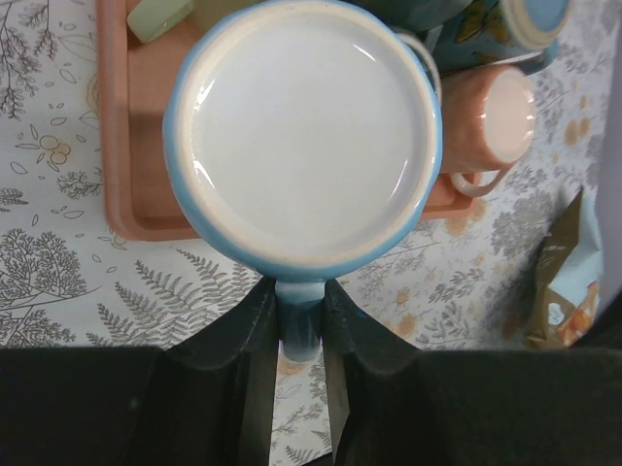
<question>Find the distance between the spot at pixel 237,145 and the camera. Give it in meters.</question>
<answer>0.100 m or so.</answer>
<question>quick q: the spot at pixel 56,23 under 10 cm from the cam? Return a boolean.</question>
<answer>false</answer>
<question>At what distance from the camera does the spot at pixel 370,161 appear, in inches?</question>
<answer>4.1 in.</answer>
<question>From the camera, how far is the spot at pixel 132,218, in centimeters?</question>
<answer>That's 22.7 cm.</answer>
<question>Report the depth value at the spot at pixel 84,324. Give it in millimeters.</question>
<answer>Around 254 mm.</answer>
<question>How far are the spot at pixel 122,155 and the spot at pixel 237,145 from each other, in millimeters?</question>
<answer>Best guess: 148 mm.</answer>
